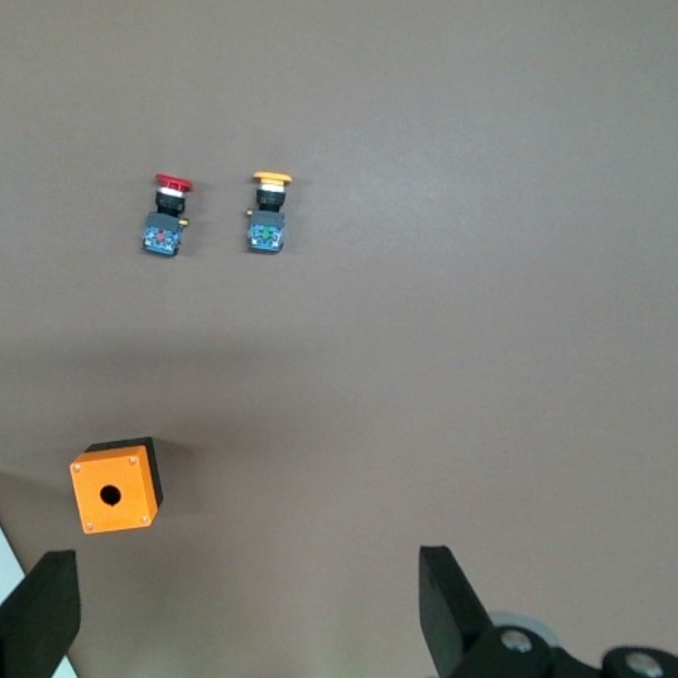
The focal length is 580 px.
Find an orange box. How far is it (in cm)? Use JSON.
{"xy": [114, 476], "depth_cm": 59.0}
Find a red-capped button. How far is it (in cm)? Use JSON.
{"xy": [168, 180], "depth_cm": 57.5}
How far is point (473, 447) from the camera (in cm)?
64.7
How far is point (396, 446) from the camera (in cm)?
64.8
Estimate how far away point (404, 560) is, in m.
0.670
